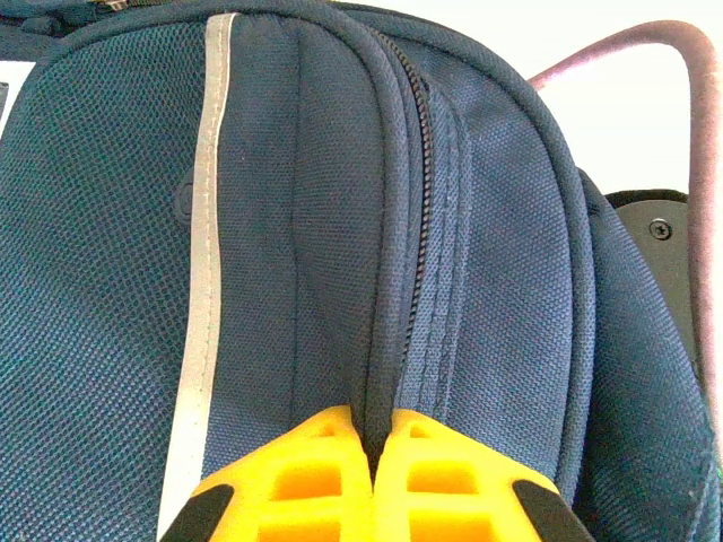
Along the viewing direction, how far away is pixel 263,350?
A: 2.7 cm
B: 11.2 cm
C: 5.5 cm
B: 11.2 cm

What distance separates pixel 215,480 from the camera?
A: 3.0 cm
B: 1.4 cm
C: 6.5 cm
C: 6.5 cm

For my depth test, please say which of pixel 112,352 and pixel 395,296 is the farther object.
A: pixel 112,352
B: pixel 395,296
A: pixel 112,352

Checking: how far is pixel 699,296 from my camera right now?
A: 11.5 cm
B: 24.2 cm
A: 11.5 cm

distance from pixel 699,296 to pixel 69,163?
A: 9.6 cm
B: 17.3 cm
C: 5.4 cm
B: 17.3 cm

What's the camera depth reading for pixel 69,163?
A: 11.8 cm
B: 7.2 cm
A: 11.8 cm

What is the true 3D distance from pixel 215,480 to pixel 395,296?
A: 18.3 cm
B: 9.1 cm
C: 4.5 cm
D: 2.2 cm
C: 4.5 cm

